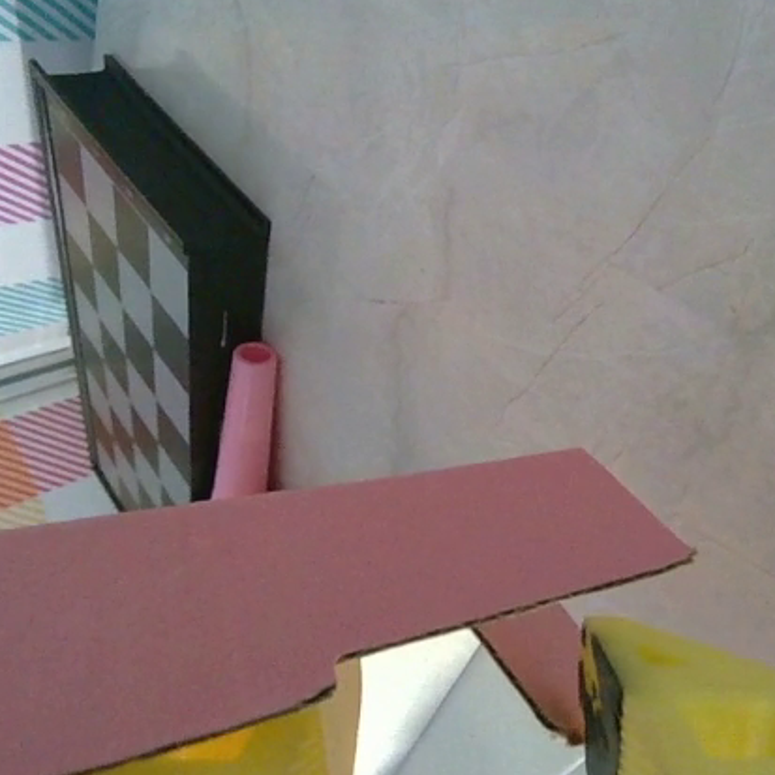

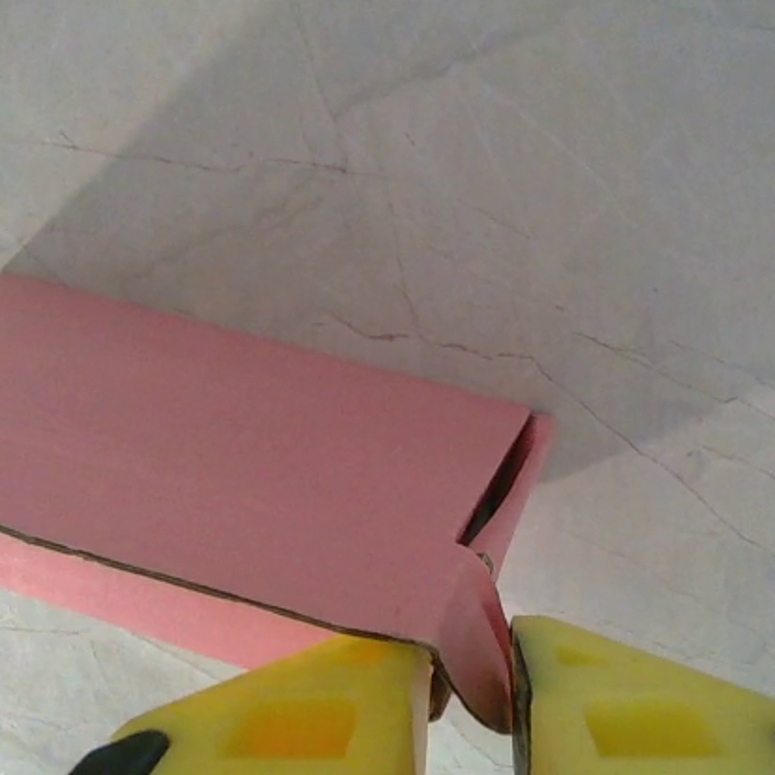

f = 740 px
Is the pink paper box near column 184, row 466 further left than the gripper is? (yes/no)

Yes

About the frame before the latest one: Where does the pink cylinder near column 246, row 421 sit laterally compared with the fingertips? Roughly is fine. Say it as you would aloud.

Left by eleven centimetres

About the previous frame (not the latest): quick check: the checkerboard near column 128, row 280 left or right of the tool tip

Left

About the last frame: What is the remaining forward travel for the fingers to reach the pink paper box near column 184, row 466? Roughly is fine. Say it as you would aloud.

Four centimetres

